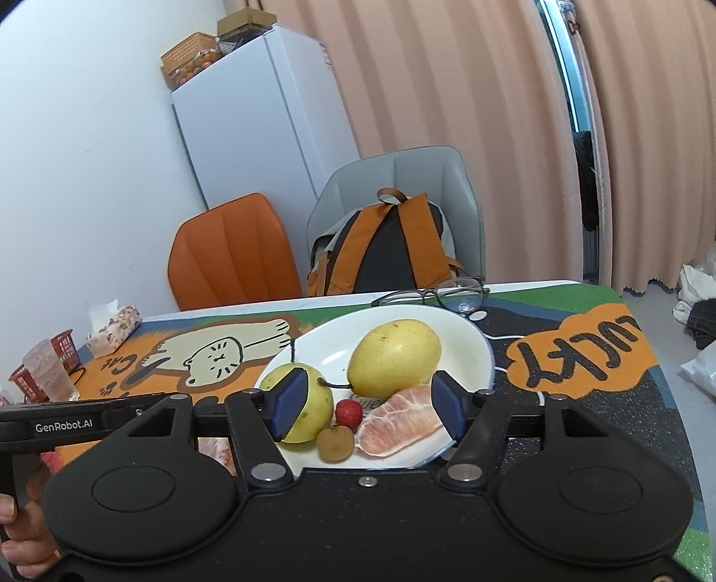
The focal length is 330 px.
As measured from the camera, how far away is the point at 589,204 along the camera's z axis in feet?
4.098

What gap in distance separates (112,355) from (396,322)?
2.153 ft

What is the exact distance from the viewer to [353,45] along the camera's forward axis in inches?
46.08

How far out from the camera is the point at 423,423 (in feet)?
0.740

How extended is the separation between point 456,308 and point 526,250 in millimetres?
1195

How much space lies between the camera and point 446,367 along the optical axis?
10.77 inches

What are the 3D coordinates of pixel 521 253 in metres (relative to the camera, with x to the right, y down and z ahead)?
(0.692, -0.191, 1.386)

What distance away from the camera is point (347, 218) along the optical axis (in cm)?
82.3

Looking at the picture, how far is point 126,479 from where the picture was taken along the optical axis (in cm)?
4.4

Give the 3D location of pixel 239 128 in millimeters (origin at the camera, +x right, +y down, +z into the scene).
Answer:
(-453, -589, 1010)

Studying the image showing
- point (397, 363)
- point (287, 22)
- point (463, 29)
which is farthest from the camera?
point (287, 22)

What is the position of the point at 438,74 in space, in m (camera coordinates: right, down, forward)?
(0.289, -0.904, 1.131)

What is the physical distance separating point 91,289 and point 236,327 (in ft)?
2.237

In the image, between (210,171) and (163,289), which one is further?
(210,171)

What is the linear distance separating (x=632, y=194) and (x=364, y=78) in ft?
4.243

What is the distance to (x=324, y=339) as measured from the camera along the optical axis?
13.33 inches

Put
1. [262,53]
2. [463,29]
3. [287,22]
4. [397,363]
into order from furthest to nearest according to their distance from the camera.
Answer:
1. [287,22]
2. [463,29]
3. [262,53]
4. [397,363]

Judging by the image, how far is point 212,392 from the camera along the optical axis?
361 millimetres

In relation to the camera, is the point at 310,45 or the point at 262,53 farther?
the point at 310,45

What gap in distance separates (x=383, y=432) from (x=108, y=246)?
1.064 metres

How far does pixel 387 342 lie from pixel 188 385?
0.301m

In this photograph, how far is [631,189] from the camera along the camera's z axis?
3.463 feet

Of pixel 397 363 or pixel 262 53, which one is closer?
pixel 397 363
